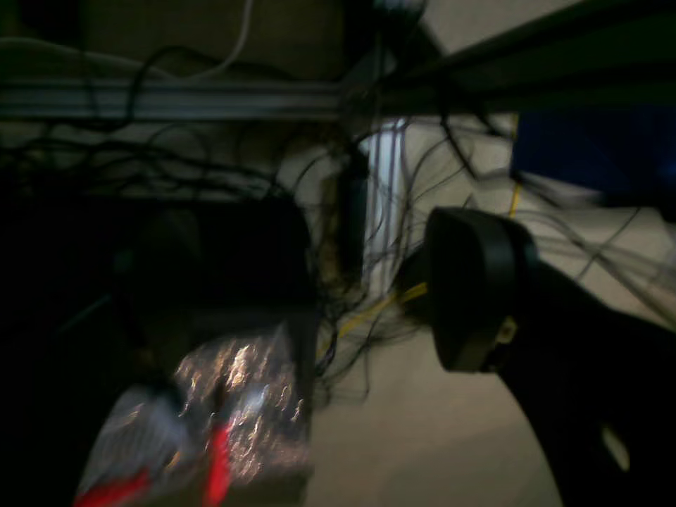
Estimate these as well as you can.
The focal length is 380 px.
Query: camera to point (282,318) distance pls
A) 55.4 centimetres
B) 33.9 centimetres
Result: B)
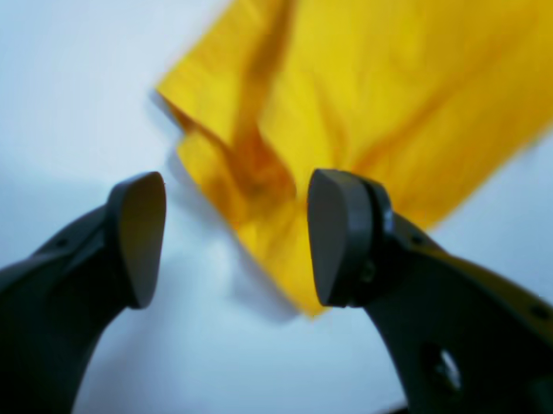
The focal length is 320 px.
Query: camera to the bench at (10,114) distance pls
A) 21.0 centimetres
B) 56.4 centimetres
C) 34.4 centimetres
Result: A)
